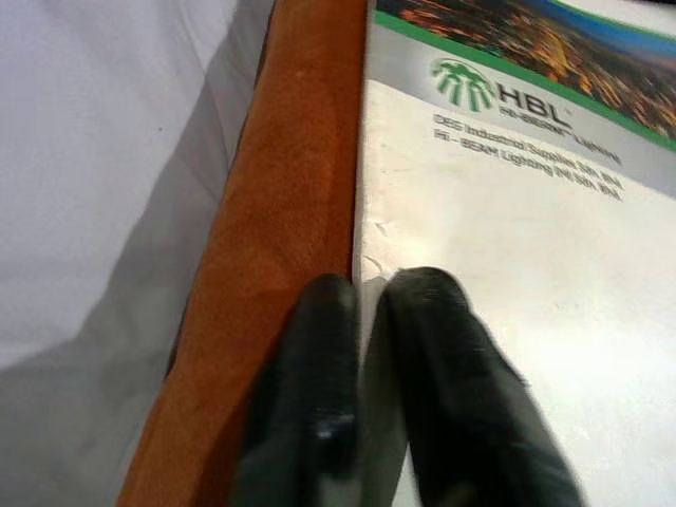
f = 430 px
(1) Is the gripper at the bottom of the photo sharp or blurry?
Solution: Blurry
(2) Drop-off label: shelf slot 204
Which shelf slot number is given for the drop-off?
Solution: Slot 204
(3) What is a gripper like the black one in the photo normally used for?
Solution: Grasping and holding objects
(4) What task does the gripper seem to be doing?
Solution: It seems to be gripping or reaching for the edge of the white printed item.
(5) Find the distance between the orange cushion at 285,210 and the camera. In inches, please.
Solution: 4.6in
